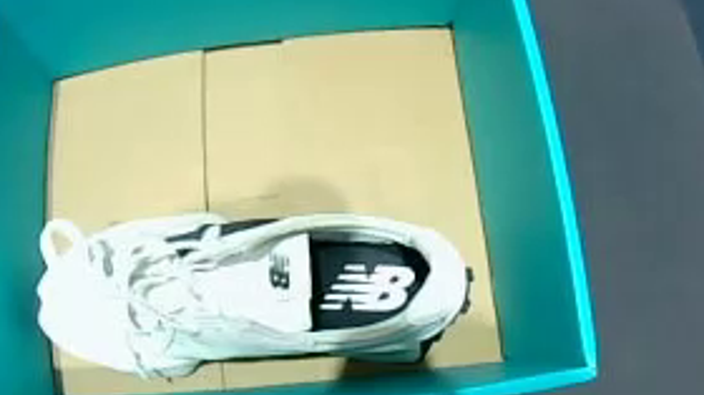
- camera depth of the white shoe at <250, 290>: 28.2 centimeters.
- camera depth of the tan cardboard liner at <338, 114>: 40.3 centimeters.
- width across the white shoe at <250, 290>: 7.9 centimeters.
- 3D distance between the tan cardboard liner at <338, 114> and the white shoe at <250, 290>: 18.4 centimeters.
